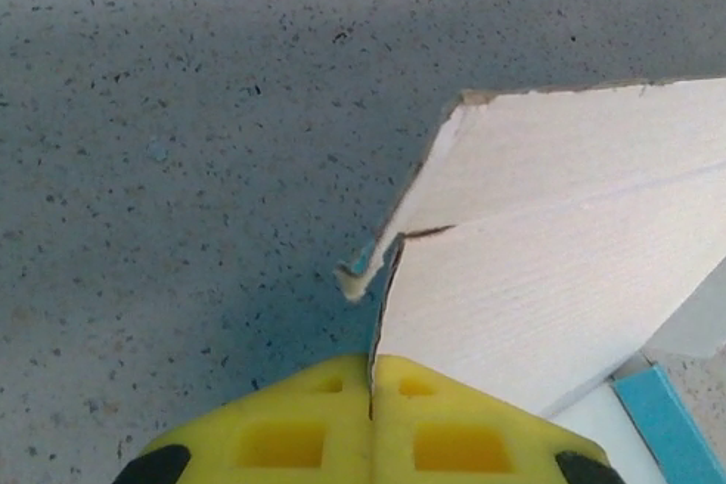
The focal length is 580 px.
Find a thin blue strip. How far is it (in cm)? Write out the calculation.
Position in the image: (698, 481)
Edges: (661, 471), (707, 445)
Apparent size = √((707 - 661)² + (471 - 445)²) = 53 px
Real size ≈ 2.4 cm
Depth = focal length × real size / apparent size = 580 × 2.4 / 53 = 26.3 cm
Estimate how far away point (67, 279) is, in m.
0.192
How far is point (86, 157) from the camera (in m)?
0.206
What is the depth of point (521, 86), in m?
0.316
